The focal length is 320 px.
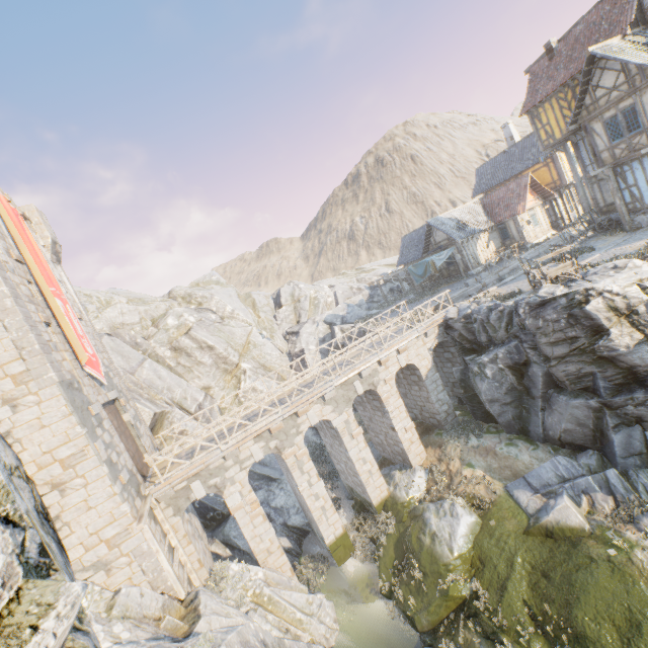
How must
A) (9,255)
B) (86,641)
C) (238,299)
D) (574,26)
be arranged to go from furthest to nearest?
(238,299) → (574,26) → (9,255) → (86,641)

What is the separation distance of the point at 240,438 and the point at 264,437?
1.20m

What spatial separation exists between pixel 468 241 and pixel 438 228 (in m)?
2.97

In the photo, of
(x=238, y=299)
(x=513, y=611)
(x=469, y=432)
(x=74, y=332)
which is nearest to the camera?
(x=513, y=611)

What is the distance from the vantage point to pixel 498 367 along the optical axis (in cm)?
1644

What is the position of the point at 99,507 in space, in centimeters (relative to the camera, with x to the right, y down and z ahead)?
(-727, 596, 1051)

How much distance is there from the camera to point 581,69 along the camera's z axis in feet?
63.1

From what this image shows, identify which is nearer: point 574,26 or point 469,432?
point 469,432

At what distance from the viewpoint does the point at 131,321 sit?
1104 inches

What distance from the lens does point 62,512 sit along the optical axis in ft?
33.2

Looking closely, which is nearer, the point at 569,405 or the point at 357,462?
the point at 569,405

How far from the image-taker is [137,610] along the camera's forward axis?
9.43m

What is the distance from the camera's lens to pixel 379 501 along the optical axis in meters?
17.1

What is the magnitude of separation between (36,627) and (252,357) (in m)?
28.6

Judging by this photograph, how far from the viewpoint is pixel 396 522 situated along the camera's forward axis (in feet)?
52.3

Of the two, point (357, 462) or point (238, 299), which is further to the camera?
point (238, 299)

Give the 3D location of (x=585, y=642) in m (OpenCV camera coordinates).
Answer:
(7.30, 8.88, 9.04)

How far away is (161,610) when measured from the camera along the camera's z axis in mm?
9891

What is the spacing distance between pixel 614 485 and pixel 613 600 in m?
4.16

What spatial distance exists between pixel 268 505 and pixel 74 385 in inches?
521

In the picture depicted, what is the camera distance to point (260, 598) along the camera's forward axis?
1288 centimetres

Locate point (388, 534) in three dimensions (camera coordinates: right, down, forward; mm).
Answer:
(3105, 10147, 15648)

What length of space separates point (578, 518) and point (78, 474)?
1718 centimetres
